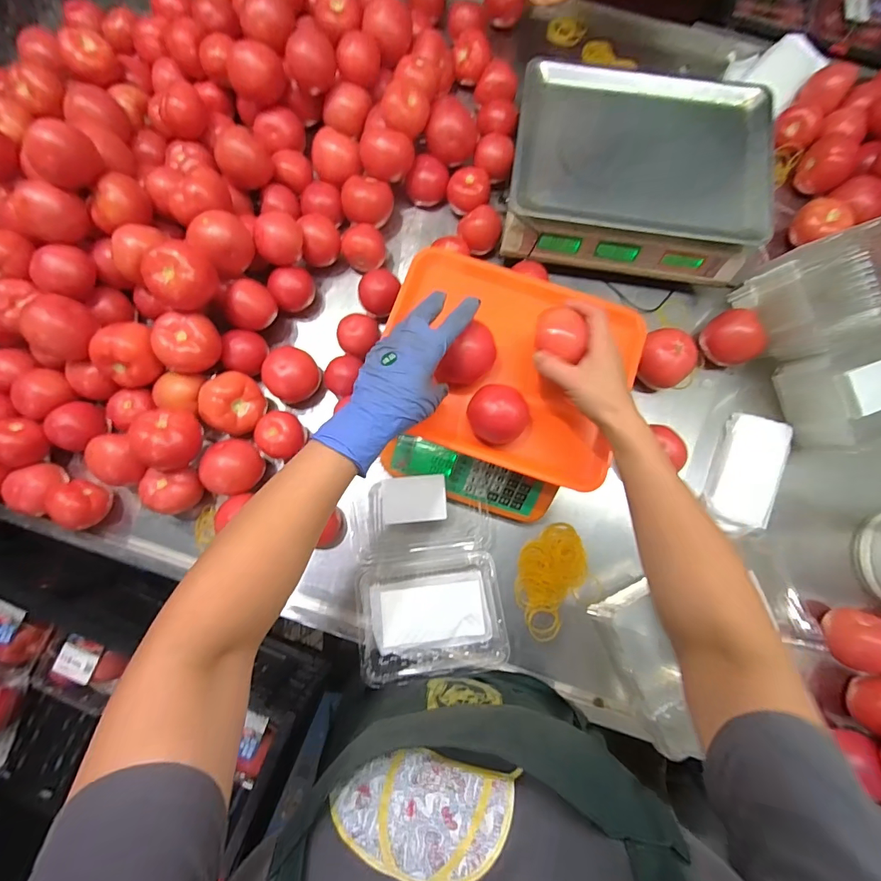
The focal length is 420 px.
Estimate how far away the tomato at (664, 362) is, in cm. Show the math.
Edges: (668, 327), (668, 388)
Actual size ≈ 8.8 cm
Apparent size = 388 − 327 = 61 px
Distance = focal length × actual size / apparent size = 420 × 8.8 / 61 = 60.6 cm
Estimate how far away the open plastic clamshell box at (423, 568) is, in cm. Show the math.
Edges: (431, 476), (431, 676)
Actual size ≈ 26.0 cm
Apparent size = 676 − 476 = 200 px
Distance = focal length × actual size / apparent size = 420 × 26.0 / 200 = 54.6 cm
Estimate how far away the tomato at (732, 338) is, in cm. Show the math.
Edges: (697, 338), (767, 338)
Actual size ≈ 10.0 cm
Apparent size = 767 − 697 = 70 px
Distance = focal length × actual size / apparent size = 420 × 10.0 / 70 = 60.0 cm
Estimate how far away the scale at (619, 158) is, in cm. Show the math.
Edges: (514, 158), (773, 191)
Actual size ≈ 36.9 cm
Apparent size = √((773 − 514)² + (191 − 158)²) = 261 px
Distance = focal length × actual size / apparent size = 420 × 36.9 / 261 = 59.4 cm
